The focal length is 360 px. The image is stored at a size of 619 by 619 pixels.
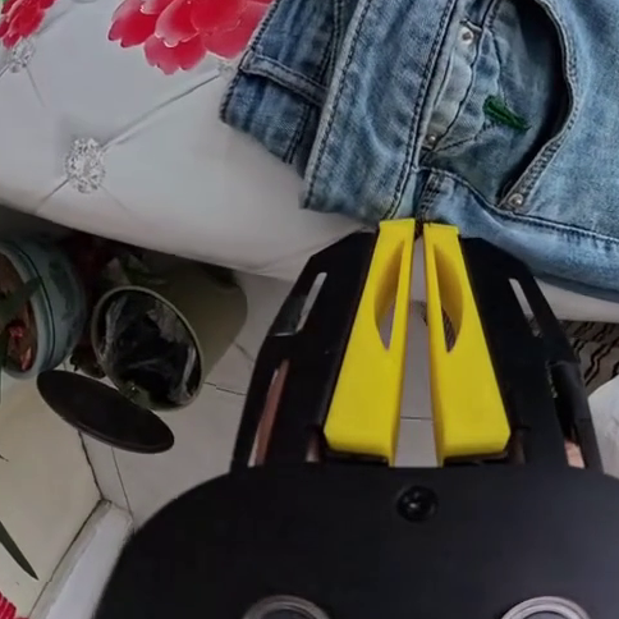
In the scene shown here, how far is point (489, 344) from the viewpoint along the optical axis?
0.074 metres

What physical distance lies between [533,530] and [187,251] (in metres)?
0.226

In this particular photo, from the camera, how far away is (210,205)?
0.200 meters

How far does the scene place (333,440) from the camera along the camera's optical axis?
70mm

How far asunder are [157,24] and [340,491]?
0.248 meters

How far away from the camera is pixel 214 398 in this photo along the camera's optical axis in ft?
4.055

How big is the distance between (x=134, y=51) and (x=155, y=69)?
23 millimetres

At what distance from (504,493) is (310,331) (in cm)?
5.4

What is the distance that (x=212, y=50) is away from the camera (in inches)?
6.74

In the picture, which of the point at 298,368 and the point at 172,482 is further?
the point at 172,482

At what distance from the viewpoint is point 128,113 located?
0.186 metres

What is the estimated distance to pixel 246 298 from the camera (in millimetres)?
1121

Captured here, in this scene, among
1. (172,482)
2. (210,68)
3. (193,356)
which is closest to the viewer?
(210,68)

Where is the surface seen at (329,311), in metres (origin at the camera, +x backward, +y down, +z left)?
(-0.090, 0.000, -0.005)

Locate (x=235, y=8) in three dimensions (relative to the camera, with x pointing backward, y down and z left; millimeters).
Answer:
(-164, -166, 57)

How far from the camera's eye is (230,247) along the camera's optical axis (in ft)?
0.704

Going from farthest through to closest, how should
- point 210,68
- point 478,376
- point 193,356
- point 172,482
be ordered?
point 172,482 → point 193,356 → point 210,68 → point 478,376

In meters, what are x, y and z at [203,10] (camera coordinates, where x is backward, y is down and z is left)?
(-0.166, -0.166, 0.077)

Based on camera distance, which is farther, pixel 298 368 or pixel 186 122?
pixel 186 122

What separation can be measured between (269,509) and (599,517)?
53 mm

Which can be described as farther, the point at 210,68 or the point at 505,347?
the point at 210,68

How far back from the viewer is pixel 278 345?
0.087 m

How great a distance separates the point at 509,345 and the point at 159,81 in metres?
0.221
